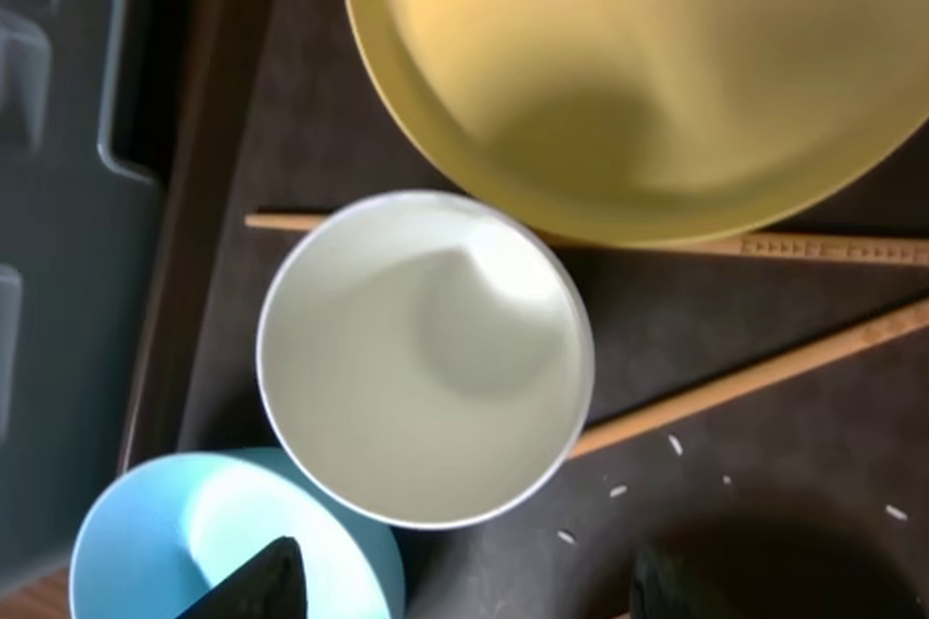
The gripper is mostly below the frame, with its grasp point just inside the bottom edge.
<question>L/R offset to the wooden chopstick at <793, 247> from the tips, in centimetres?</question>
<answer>Right 10.0 centimetres</answer>
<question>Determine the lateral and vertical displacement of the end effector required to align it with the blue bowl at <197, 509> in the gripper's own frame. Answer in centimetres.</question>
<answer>Left 10.3 centimetres, down 8.6 centimetres</answer>
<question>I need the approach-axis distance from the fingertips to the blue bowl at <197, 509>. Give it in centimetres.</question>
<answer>13.1 centimetres</answer>
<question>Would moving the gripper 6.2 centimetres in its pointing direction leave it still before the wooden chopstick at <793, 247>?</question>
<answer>Yes</answer>
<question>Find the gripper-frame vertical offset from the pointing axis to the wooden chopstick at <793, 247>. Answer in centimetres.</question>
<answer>Up 2.0 centimetres</answer>
